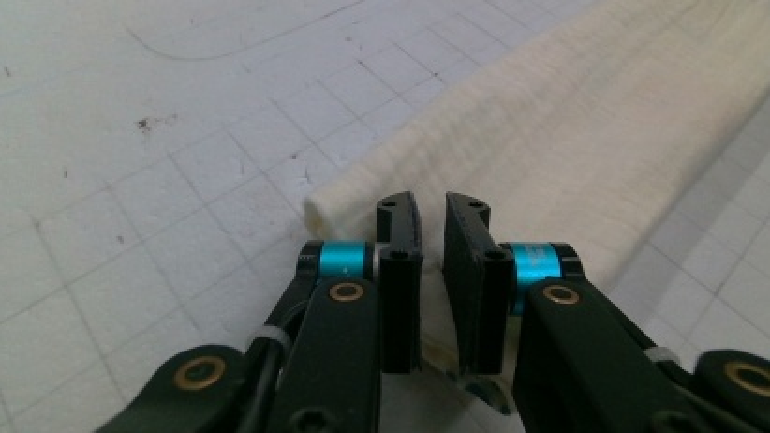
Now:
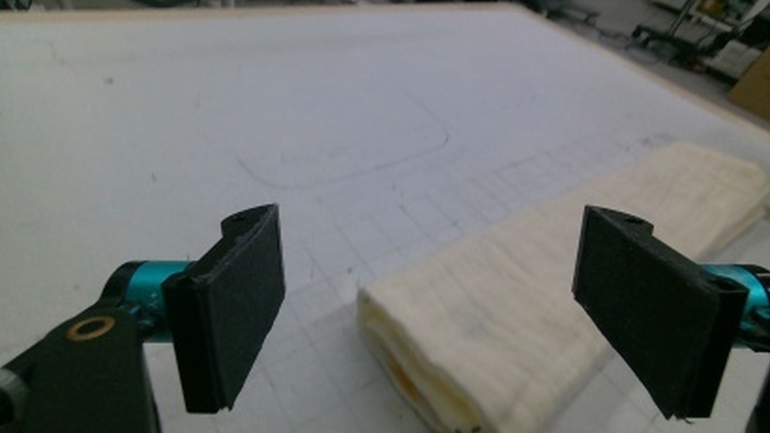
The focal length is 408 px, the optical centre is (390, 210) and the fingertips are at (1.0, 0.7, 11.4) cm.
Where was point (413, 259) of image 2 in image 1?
[381, 130]
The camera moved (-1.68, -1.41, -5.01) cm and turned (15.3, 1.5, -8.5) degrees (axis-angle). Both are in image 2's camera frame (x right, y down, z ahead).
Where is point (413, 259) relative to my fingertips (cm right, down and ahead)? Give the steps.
In image 1: (381, 130)
Lens distortion: small
Without the rotation = (381, 130) rotated by (-15.3, -1.5, 8.5) degrees = (374, 238)
Disparity in x = 374 - 413 = -39 px
Pixels from centre = 374 - 390 = -16 px
Depth = (focal length × move right - pixels from centre × move ahead) / disparity = (408 × (-1.68) - (-16) × (-5.01)) / (-39) = (-685.44 - 80.16) / (-39) = -765.6 / (-39) = 19.6 cm
Right of the camera = (x - centre x) × depth / focal length = (413 - 390) × 19.6 / 408 = 1.1 cm
Down from the camera = (y - centre y) × depth / focal length = (259 - 210) × 19.6 / 408 = 2.4 cm
From the fingertips = (right, down, depth) - fingertips = (1.1, 2.4, 19.6) - (1.0, 0.7, 11.4) = (0.1, 1.7, 8.2) cm
Would the fingertips close on that exact spot? no
